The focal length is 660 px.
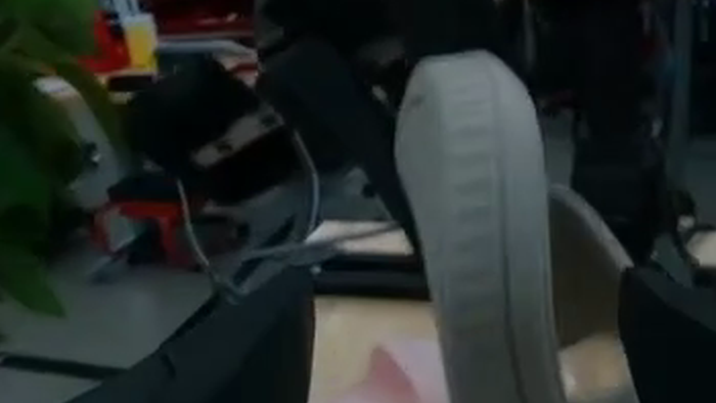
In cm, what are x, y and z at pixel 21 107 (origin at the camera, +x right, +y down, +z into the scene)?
(-11.3, -3.2, 23.0)

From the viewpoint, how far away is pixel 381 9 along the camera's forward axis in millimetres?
222

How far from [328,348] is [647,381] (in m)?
0.602

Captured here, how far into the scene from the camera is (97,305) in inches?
115.23

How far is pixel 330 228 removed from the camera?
0.934 m

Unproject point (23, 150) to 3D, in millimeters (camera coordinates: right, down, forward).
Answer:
(-111, -17, 229)

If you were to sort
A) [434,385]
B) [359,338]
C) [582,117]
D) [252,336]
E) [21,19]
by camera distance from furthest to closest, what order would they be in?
[359,338], [582,117], [434,385], [21,19], [252,336]

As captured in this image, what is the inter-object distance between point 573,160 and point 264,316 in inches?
21.59

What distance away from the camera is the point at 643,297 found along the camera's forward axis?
0.095 metres

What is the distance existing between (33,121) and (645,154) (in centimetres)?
50.8

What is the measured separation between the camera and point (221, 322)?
8.4 cm

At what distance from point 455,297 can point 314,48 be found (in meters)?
0.117

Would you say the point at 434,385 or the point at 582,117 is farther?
the point at 582,117

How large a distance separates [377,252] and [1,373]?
2.234m

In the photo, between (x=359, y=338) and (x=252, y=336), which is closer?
(x=252, y=336)

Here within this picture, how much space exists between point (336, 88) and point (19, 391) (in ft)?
8.453

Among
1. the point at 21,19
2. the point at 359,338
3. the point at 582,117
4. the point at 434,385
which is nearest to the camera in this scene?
the point at 21,19

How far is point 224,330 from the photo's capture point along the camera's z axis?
0.274 ft

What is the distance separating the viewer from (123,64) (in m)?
3.022

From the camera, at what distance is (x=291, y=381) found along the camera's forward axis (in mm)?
92

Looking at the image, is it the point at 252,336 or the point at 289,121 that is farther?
the point at 289,121

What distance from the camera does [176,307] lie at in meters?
2.813

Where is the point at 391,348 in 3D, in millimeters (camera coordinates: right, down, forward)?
(25, 106, 478)
